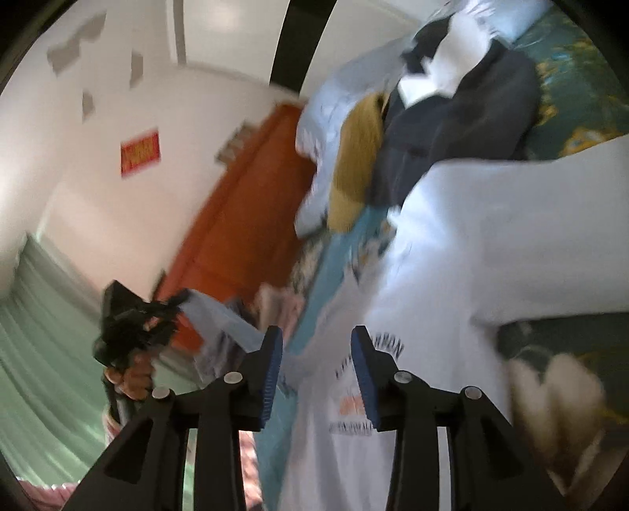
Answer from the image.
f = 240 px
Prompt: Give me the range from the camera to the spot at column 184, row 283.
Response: 112 centimetres.

